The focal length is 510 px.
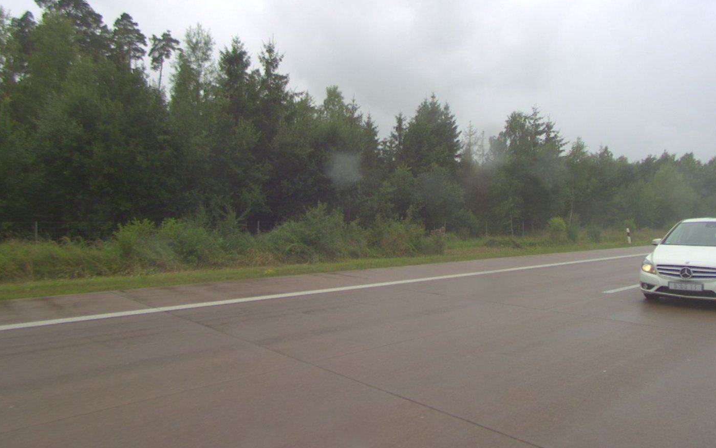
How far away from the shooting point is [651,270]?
32.1 ft

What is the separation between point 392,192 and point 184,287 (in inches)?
1202

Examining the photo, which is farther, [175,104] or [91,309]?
[175,104]

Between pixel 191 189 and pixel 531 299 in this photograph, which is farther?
pixel 191 189

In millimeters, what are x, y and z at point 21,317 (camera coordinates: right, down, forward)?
(-4952, 1316, 7322)

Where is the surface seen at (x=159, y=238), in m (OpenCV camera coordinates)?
(-7.59, 0.52, 19.25)

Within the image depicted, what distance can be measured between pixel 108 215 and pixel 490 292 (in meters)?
20.0

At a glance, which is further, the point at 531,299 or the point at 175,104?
the point at 175,104

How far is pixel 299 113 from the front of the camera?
28.8 meters

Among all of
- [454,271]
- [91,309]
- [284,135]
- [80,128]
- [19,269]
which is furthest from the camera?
[284,135]

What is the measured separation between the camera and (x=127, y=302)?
28.5 feet

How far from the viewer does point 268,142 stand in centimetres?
2853

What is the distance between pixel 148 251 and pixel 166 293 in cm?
954

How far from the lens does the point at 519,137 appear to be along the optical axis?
48.5 m

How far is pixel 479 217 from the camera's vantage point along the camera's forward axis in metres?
44.7

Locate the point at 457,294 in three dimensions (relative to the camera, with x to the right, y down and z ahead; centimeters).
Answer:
(192, 131, 999)

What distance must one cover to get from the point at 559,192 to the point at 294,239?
30.8 metres

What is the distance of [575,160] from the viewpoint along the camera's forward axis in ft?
175

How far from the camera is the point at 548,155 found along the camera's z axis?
45.3 meters

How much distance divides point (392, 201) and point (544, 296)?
30.9 m

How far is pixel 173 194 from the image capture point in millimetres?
25978

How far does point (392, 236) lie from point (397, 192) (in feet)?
52.0

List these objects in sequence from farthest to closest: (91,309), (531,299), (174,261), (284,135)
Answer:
(284,135)
(174,261)
(531,299)
(91,309)
